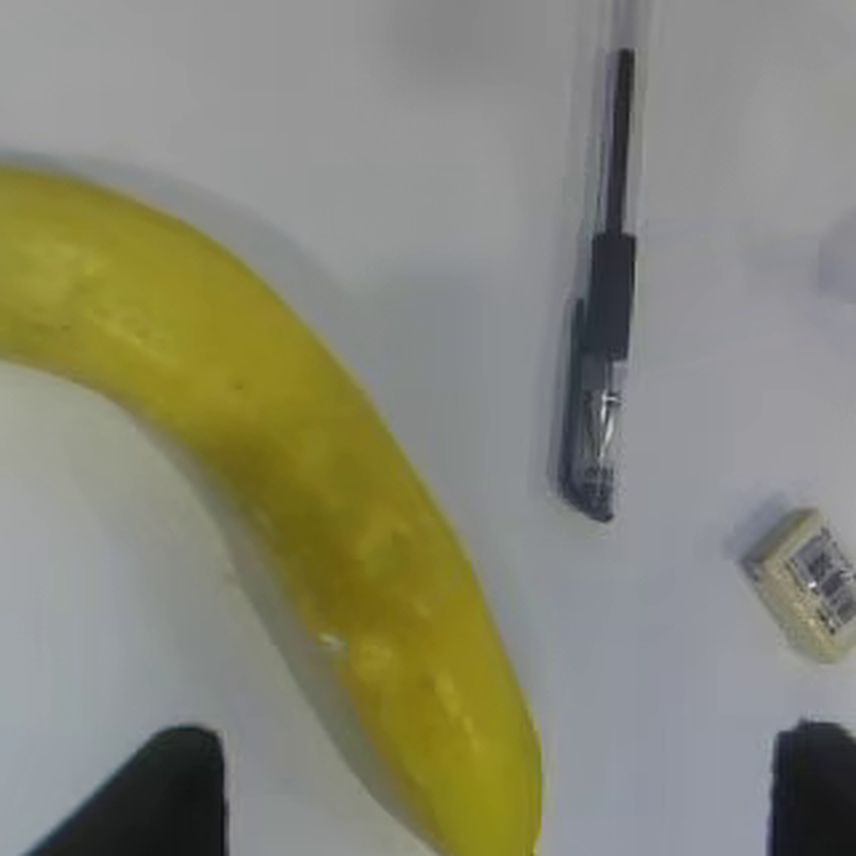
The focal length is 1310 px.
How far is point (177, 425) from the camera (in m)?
0.244
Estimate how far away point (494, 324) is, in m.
0.301
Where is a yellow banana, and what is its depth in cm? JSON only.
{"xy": [54, 276], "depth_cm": 23.2}
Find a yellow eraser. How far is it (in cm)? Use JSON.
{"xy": [825, 598], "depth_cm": 31.7}
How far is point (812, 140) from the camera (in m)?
0.338
